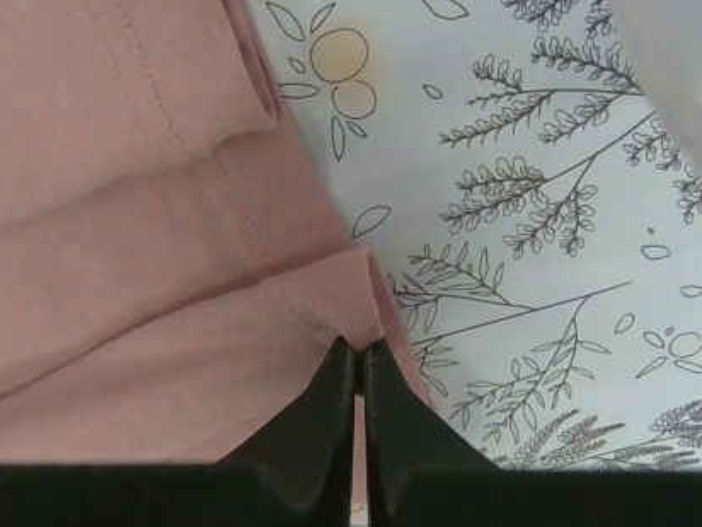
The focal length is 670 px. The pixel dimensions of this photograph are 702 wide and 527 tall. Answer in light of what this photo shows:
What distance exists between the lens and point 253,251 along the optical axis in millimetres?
163

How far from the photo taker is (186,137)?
0.148 metres

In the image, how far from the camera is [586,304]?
0.546 feet

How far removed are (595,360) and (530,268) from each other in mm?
33

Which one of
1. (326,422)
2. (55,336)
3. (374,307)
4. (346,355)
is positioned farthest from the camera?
(55,336)

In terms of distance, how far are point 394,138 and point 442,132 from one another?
11 mm

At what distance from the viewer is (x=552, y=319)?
16.9cm

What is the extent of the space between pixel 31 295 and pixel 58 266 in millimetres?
12

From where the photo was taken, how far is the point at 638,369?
0.570ft

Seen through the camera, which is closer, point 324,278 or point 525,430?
point 324,278

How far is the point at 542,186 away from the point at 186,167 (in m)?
0.082

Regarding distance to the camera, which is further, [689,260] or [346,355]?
[689,260]

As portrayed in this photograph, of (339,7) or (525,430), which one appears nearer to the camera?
(339,7)

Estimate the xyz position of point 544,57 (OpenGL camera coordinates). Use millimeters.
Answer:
(41, 44, -141)

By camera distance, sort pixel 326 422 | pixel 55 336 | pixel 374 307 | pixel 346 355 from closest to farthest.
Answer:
pixel 326 422, pixel 346 355, pixel 374 307, pixel 55 336

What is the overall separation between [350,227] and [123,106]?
5.7cm

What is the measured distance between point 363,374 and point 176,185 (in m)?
0.066

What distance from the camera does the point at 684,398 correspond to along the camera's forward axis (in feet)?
0.580

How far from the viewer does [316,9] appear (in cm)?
14.0

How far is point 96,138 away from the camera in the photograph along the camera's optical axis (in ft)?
0.485

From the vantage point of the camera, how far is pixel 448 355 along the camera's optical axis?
0.176 metres

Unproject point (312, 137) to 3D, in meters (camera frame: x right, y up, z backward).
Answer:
(-0.009, 0.029, -0.153)

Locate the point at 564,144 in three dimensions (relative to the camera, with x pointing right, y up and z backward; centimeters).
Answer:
(4.8, 2.7, -14.9)
